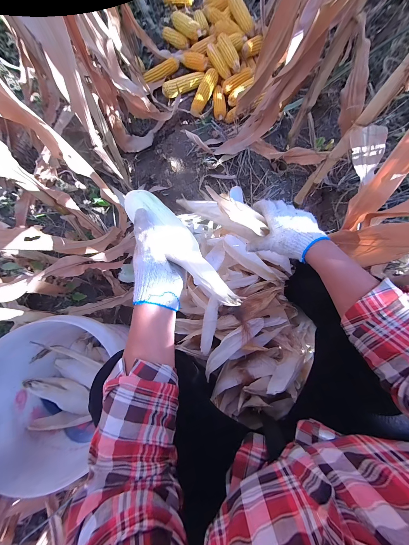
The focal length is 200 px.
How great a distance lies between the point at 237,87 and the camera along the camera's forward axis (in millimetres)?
856

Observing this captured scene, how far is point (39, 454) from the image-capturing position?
446mm

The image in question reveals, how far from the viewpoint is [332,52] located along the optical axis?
1.755 ft

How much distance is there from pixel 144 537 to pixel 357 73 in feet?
3.22

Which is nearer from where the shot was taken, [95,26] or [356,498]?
[356,498]

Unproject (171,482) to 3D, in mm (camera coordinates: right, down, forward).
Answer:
(-38, 239, 233)

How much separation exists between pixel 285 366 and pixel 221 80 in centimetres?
116.4

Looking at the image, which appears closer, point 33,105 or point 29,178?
point 29,178

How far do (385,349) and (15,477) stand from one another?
0.68 metres

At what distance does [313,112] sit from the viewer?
0.97 metres

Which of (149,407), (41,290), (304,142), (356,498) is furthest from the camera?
(304,142)

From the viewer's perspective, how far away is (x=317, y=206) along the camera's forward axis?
85.5 centimetres

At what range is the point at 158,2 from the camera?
1.06 meters

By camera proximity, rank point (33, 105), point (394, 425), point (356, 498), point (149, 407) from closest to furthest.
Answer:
point (356, 498)
point (149, 407)
point (394, 425)
point (33, 105)

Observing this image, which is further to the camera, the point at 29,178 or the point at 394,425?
the point at 29,178

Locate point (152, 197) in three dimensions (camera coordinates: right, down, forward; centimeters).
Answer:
(-7.7, -11.0, 30.2)

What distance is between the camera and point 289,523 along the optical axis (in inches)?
6.79

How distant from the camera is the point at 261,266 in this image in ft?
1.98

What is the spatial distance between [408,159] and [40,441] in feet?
3.18

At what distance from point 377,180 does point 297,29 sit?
663mm

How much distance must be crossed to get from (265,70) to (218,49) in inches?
16.64

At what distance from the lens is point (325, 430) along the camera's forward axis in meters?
0.33

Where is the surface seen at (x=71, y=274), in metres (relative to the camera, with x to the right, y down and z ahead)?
(-0.310, 0.006, 0.476)
